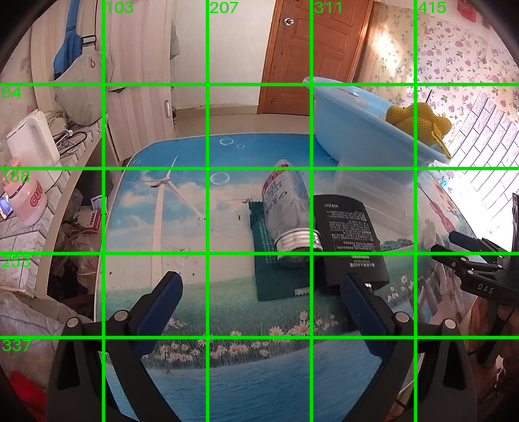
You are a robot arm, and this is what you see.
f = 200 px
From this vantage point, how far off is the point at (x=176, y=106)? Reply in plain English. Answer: The distance between the camera and the point at (x=176, y=106) comes out to 51.9 inches.
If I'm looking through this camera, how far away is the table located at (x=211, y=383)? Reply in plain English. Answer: The table located at (x=211, y=383) appears at a camera distance of 3.6 inches.
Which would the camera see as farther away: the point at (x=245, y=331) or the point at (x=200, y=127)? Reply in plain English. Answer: Given the point at (x=245, y=331) and the point at (x=200, y=127), the farther one from the lens is the point at (x=200, y=127).
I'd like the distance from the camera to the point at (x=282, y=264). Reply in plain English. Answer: The distance from the camera to the point at (x=282, y=264) is 5.4 inches.
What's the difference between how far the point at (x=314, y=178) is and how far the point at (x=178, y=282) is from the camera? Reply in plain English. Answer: The distance from the camera to the point at (x=314, y=178) exceeds that to the point at (x=178, y=282) by 5.2 inches.
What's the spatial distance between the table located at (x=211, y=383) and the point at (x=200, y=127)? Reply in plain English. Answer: The point at (x=200, y=127) lies at a distance from the table located at (x=211, y=383) of about 60.8 inches.
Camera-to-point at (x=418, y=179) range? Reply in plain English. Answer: The point at (x=418, y=179) has a depth from the camera of 11.7 inches.
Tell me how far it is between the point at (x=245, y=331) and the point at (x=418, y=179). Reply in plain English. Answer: Straight-line distance, the point at (x=245, y=331) to the point at (x=418, y=179): 15.6 inches.
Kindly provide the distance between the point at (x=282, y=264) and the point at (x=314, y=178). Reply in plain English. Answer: The estimated distance from the point at (x=314, y=178) to the point at (x=282, y=264) is 5.3 inches.
